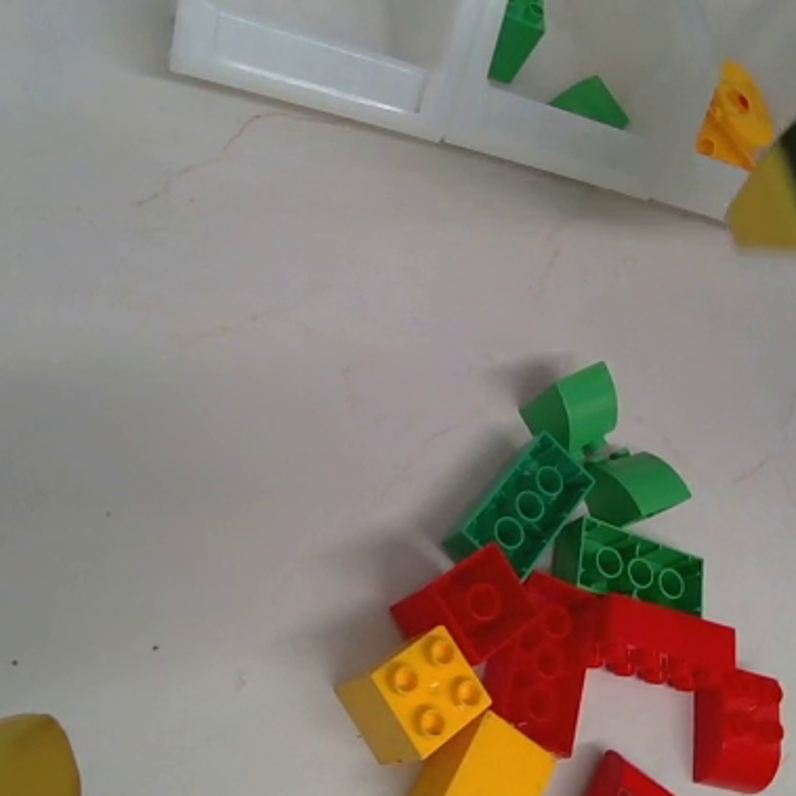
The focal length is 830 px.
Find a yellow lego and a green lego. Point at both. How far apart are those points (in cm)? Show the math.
Yellow lego: pixel (408, 706), depth ≈ 26.0 cm
Green lego: pixel (524, 511), depth ≈ 33.1 cm
Offset across the image ≈ 6.9 cm
Depth offset = 33.1 - 26.0 = 7.1 cm
Total distance = √(offset across the image² + depth offset²) = √(6.9² + 7.1²) = 9.9 cm
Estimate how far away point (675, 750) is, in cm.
34.3
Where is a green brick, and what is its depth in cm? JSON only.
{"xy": [524, 17], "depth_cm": 41.1}
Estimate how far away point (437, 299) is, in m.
0.374
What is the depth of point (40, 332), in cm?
28.8
